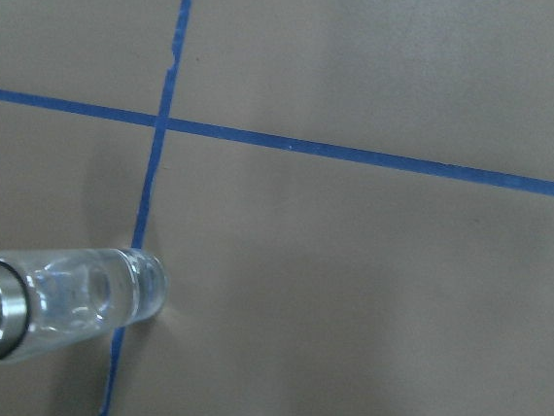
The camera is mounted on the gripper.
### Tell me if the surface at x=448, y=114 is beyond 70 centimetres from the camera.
no

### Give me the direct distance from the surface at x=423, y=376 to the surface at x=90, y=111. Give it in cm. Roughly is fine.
I get 35 centimetres.

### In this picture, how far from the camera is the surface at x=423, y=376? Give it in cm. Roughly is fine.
I'd estimate 33 centimetres.

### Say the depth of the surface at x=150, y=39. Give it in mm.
Roughly 393 millimetres from the viewpoint.

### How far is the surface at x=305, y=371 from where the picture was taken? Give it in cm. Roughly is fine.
About 35 centimetres from the camera.

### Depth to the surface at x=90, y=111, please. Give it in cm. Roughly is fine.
The surface at x=90, y=111 sits about 40 centimetres away.

